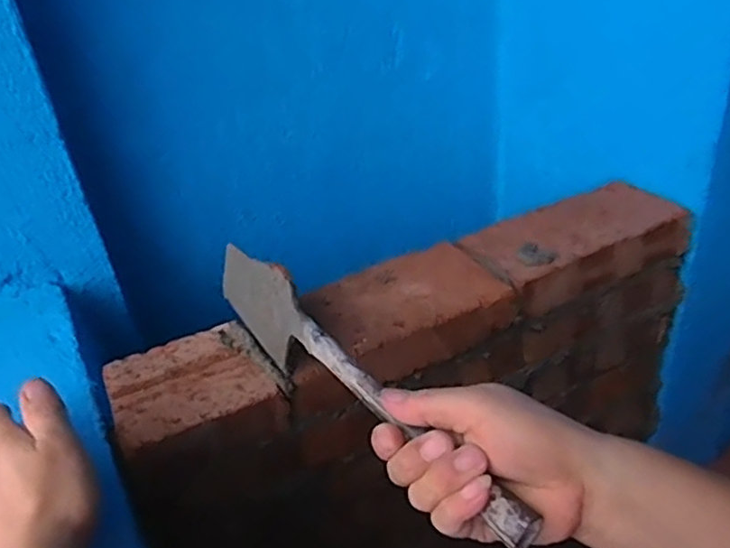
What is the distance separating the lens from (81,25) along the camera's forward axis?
660 mm

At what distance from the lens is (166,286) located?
80.1 cm

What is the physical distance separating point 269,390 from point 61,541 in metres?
0.184

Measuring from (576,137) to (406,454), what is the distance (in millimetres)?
627

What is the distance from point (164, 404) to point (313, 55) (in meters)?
0.458

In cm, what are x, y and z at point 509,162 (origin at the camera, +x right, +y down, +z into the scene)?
(20.0, -15.4, 93.0)

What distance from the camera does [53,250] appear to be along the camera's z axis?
26.34 inches

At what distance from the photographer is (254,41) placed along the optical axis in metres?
0.748

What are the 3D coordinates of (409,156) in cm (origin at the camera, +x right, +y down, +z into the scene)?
(5.8, -15.4, 88.2)

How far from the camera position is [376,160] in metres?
0.868

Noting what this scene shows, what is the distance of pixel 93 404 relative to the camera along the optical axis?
0.529m

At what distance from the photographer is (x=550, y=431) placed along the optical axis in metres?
0.355

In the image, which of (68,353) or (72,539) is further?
(68,353)

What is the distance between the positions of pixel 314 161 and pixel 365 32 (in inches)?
6.43

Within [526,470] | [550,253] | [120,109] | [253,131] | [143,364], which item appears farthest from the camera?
[253,131]

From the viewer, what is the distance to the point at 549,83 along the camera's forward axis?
2.816 feet

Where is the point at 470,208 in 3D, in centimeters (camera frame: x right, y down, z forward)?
(14.7, -9.0, 93.4)

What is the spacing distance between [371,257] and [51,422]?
1.787ft

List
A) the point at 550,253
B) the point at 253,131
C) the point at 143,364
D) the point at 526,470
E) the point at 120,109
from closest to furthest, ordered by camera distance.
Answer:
the point at 526,470
the point at 143,364
the point at 550,253
the point at 120,109
the point at 253,131

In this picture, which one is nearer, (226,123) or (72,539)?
(72,539)

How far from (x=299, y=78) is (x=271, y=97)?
39 millimetres

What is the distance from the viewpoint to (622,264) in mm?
657

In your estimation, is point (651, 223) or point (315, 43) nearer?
point (651, 223)
